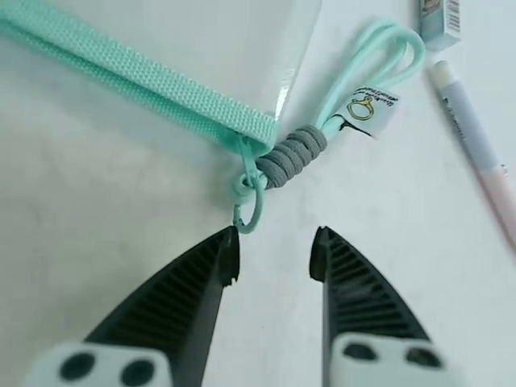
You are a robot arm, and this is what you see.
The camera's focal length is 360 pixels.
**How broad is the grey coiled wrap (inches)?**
0.6 inches

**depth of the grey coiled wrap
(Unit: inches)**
6.5 inches

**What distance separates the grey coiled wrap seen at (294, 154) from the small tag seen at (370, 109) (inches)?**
2.0 inches

